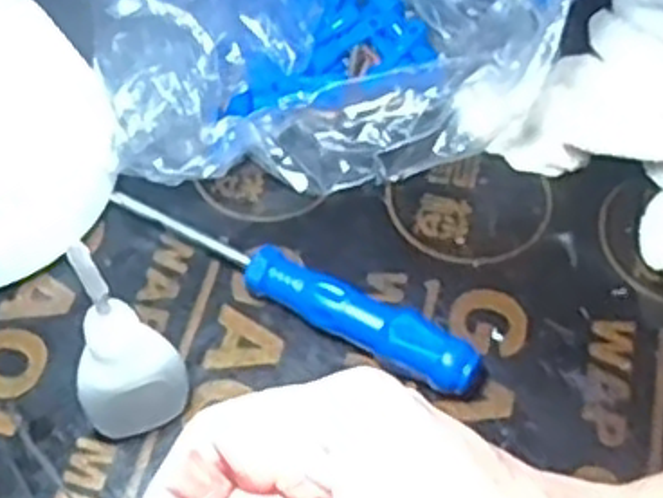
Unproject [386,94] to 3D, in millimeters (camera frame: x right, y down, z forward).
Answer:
(22, -63, 418)

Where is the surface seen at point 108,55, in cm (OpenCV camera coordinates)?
(-9.0, -7.8, 40.4)

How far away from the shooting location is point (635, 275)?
0.386 meters

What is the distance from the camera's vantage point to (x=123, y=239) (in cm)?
39.7

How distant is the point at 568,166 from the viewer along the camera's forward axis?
0.404 meters

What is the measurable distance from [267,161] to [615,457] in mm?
166

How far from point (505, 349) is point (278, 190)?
109 mm

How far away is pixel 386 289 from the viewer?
38.3 cm

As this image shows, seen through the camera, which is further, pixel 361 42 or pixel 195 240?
pixel 361 42

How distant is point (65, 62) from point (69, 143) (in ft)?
0.124

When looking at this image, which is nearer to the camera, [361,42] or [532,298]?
[532,298]

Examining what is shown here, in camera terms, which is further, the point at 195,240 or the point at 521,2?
the point at 521,2

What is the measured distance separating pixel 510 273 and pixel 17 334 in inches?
7.33

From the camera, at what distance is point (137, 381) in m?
0.323

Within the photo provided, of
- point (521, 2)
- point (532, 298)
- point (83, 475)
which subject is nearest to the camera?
point (83, 475)

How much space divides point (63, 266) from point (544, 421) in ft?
0.615

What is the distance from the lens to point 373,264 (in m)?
0.390

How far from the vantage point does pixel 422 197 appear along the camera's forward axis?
1.332ft

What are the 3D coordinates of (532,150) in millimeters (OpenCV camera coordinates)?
(80, -39, 411)

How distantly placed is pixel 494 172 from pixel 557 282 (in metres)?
0.054

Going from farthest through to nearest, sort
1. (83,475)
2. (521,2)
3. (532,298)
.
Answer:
(521,2), (532,298), (83,475)

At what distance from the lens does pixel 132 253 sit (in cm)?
39.4

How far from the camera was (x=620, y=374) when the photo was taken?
1.195 feet
